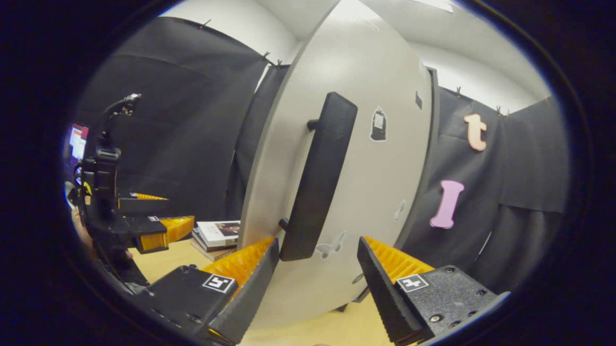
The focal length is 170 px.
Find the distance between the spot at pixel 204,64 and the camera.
57.2 cm
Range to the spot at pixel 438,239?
67.1 cm
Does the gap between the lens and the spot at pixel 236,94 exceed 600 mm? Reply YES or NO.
YES
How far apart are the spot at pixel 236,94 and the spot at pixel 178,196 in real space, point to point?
69.2 cm
